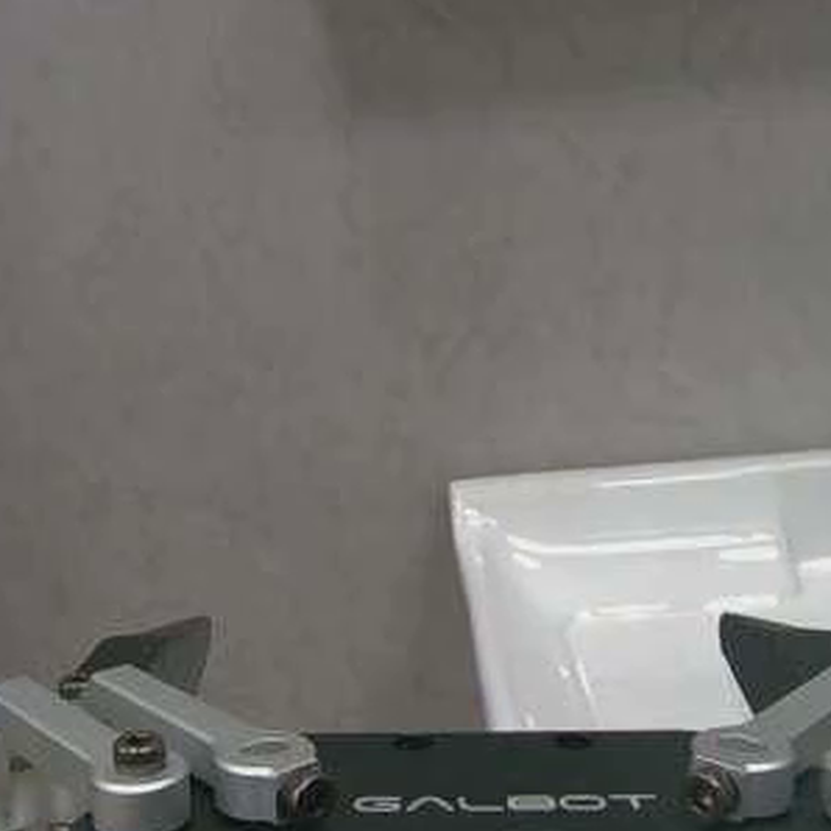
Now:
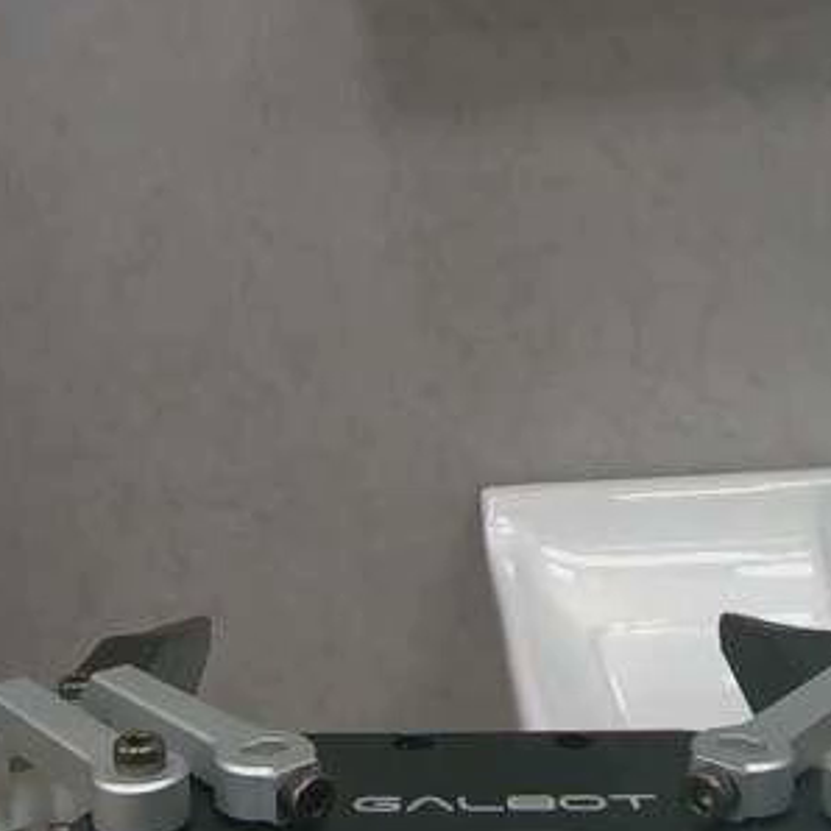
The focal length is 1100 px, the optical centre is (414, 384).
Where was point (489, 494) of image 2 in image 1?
[456, 487]
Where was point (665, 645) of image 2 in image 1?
[631, 633]
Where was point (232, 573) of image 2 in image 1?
[205, 571]
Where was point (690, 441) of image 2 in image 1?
[654, 430]
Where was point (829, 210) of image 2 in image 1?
[785, 199]
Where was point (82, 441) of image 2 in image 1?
[51, 444]
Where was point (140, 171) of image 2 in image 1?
[102, 174]
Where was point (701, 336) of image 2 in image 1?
[662, 325]
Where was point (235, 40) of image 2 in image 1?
[193, 42]
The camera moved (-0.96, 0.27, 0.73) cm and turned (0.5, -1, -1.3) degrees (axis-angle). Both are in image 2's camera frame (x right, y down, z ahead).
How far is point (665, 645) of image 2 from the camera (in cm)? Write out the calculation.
Same point in image 1: (631, 633)
Lens distortion: small
Corrected for the turn = (631, 633) rotated by (-0.5, 1, 1.3) degrees = (646, 649)
Shift in x = 646 − 665 = -19 px
Pixels from centre = 646 − 414 = 232 px
Depth = (focal length × move right − pixels from centre × move ahead) ÷ shift = (1100 × (-0.96) − 232 × 0.73) ÷ (-19) = (-1056 − 169.36) ÷ (-19) = -1225.36 ÷ (-19) = 64.5 cm
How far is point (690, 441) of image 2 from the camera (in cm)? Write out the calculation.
Same point in image 1: (654, 430)
Lens distortion: small
Corrected for the turn = (654, 430) rotated by (-0.5, 1, 1.3) degrees = (673, 445)
Shift in x = 673 − 690 = -17 px
Pixels from centre = 673 − 414 = 259 px
Depth = (focal length × move right − pixels from centre × move ahead) ÷ shift = (1100 × (-0.96) − 259 × 0.73) ÷ (-17) = (-1056 − 189.07) ÷ (-17) = -1245.07 ÷ (-17) = 73.2 cm
